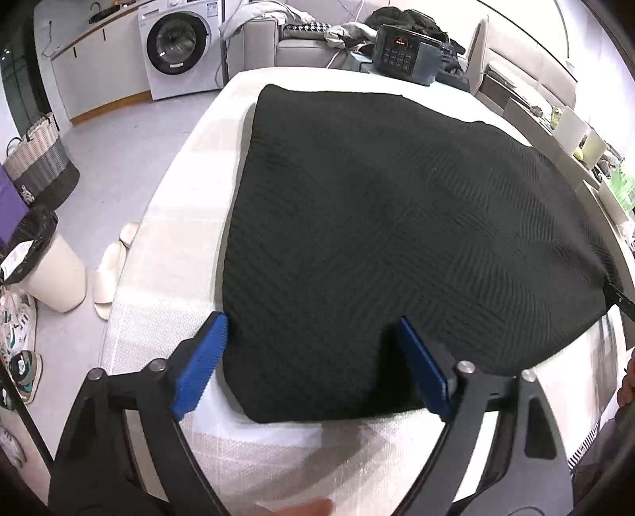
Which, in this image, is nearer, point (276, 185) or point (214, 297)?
point (214, 297)

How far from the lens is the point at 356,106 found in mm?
256

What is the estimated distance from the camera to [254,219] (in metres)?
0.150

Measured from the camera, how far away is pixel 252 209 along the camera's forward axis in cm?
15.6

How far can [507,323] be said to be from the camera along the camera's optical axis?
0.120m

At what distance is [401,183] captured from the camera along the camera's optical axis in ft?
0.592

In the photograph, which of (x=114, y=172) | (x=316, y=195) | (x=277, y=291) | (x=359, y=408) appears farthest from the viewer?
(x=114, y=172)

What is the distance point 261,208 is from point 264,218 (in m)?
0.010

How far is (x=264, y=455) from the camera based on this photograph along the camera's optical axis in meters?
0.093

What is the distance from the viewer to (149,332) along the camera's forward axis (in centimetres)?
12.2

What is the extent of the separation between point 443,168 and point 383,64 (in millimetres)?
835

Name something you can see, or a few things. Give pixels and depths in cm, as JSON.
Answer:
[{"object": "checked tablecloth", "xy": [166, 286], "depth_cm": 14.1}]

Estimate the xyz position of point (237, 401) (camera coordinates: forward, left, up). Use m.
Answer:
(0.109, 0.039, -0.080)

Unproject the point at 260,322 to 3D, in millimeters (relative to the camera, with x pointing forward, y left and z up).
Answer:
(116, 25, -36)

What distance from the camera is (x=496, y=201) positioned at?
0.625 ft

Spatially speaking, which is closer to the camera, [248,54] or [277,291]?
[277,291]

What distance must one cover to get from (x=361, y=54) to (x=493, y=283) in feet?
4.423

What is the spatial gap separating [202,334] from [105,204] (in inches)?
47.56
